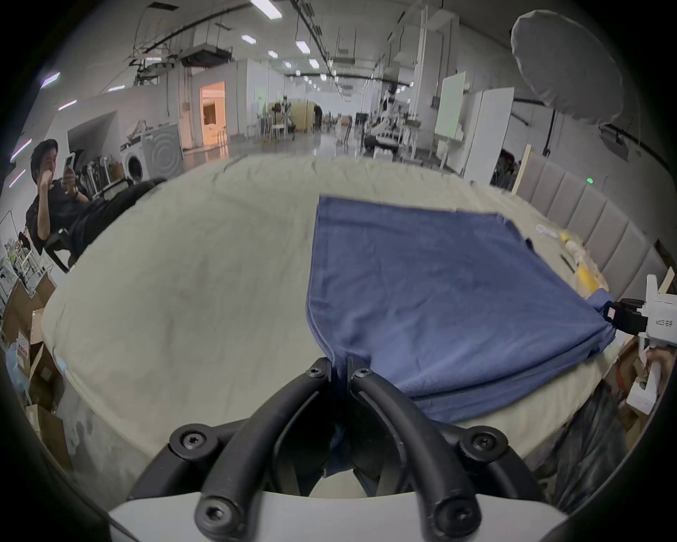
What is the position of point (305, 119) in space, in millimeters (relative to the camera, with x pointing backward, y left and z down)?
(-5470, 1120, -5160)

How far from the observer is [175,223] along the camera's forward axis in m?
0.352

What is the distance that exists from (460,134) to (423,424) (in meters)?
4.208

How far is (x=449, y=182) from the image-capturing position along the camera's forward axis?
75.6 cm

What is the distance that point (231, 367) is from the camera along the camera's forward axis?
0.165m

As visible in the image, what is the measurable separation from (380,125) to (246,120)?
4.468 meters

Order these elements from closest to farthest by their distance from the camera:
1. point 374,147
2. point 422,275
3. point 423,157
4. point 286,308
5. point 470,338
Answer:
point 470,338 < point 286,308 < point 422,275 < point 374,147 < point 423,157

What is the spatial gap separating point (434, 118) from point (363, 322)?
6244 mm

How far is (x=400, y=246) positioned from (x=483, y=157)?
329.0 cm

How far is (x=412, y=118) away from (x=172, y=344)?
4.650 metres

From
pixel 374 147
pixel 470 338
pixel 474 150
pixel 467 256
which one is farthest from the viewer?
pixel 374 147

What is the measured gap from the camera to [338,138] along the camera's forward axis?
4.788 metres

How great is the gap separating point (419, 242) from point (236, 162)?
2.895ft

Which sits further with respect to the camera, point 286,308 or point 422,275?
point 422,275

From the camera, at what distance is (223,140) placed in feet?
15.514

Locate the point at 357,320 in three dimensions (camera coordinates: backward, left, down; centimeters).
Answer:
(-20.0, -1.9, 5.0)

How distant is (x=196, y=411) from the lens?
12.5 centimetres

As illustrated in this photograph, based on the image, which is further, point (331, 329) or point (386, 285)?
point (386, 285)

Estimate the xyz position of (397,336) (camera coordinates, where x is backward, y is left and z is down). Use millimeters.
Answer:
(-184, -57, 63)

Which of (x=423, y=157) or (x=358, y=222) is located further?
(x=423, y=157)

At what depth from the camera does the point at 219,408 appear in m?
0.133

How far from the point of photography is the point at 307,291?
9.56 inches

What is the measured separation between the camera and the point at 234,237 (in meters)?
0.320
